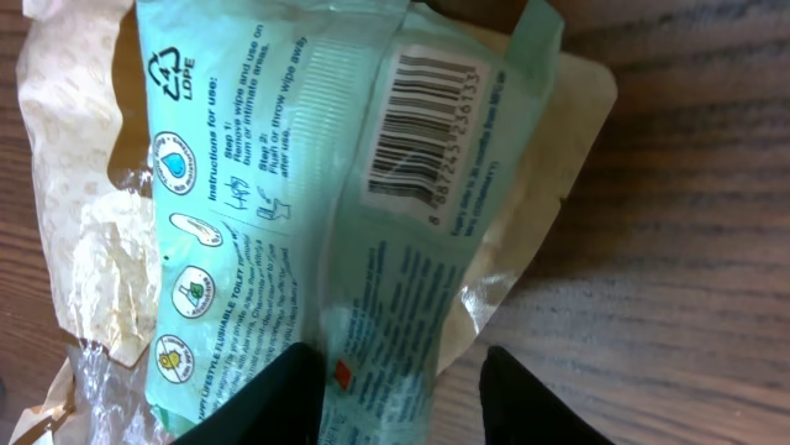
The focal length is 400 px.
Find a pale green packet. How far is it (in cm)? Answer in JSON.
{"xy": [459, 99], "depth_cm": 6.5}
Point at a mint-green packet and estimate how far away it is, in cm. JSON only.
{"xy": [343, 119], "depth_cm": 6.8}
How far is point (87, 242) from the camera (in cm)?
11.4
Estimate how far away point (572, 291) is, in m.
0.10
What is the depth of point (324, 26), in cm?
7.0
